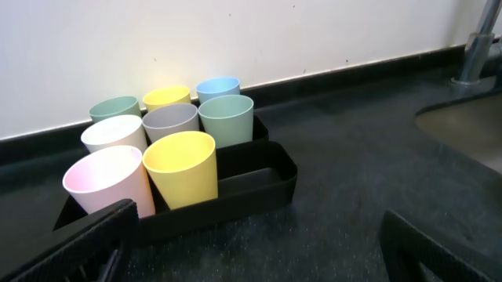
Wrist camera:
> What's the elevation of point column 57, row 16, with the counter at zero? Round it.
About 0.21 m.
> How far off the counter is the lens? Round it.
About 0.23 m.
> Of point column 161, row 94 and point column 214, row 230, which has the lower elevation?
Point column 214, row 230.
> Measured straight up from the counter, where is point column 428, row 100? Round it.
About 0.00 m.
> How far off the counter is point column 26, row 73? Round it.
About 0.14 m.
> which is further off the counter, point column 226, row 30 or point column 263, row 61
Point column 226, row 30.
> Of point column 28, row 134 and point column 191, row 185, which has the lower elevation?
Point column 28, row 134.
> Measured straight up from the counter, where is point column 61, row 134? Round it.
About 0.04 m.
